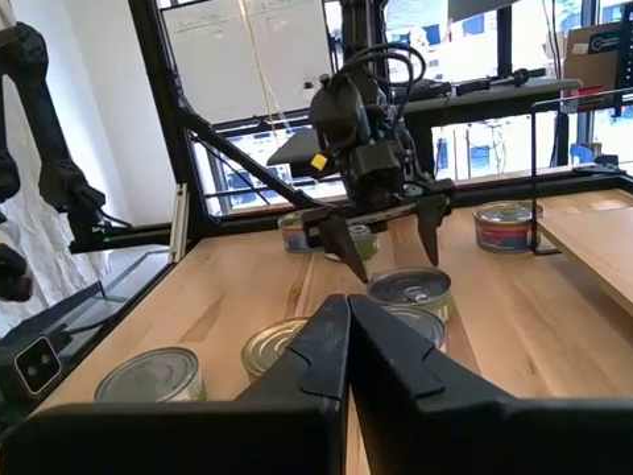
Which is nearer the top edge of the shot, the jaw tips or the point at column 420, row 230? the point at column 420, row 230
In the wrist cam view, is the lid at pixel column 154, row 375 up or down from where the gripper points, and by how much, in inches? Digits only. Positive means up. -6.8
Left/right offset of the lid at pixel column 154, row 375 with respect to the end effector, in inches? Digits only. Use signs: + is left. +5.4
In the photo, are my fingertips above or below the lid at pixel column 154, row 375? above
